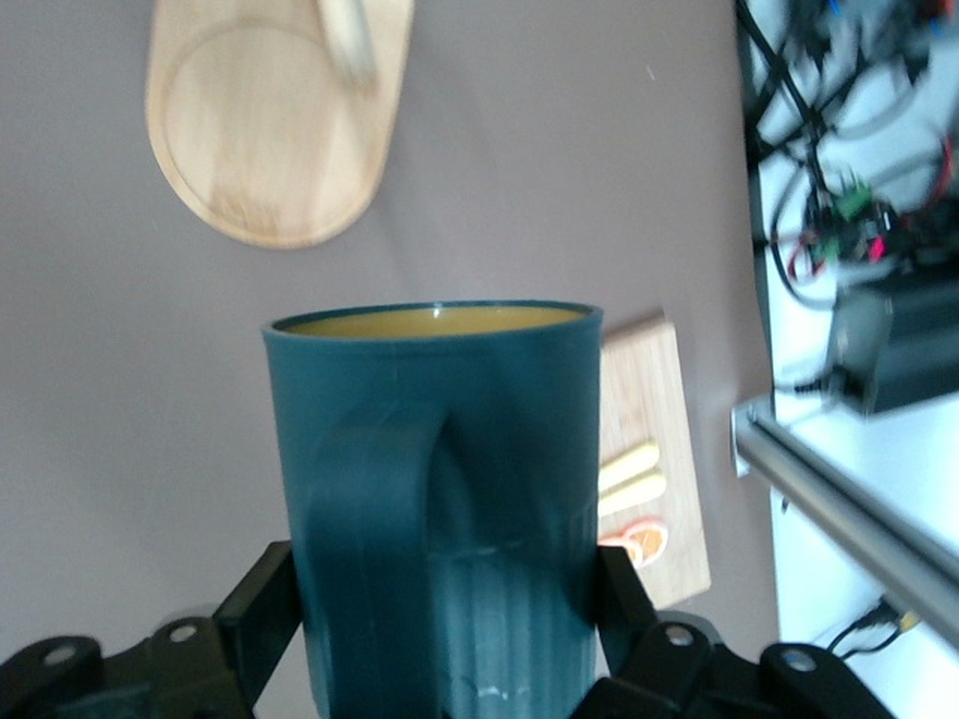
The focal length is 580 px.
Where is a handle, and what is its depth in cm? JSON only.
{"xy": [367, 493], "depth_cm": 9.8}
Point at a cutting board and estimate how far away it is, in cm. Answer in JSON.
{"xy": [267, 143], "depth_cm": 35.1}
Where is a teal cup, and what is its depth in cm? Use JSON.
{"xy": [438, 426], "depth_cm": 10.3}
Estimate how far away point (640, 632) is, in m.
0.114
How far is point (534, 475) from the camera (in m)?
0.112
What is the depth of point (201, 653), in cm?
10.4
